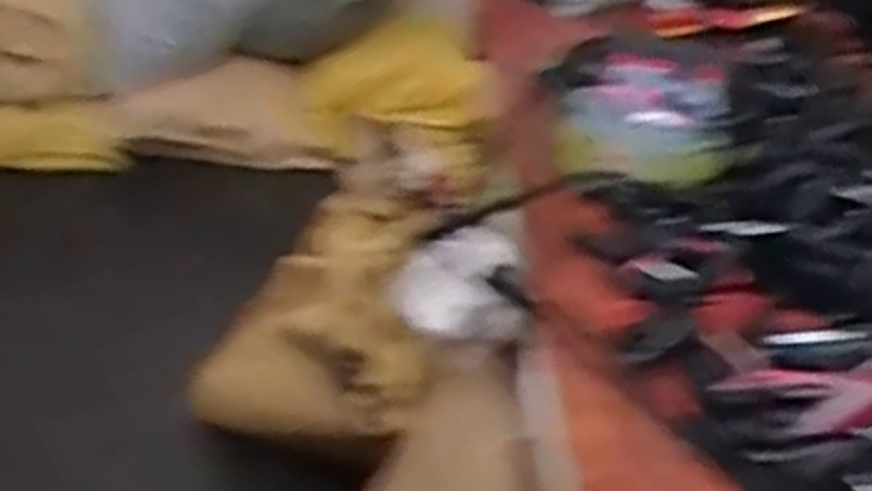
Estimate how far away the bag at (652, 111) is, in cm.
106.1
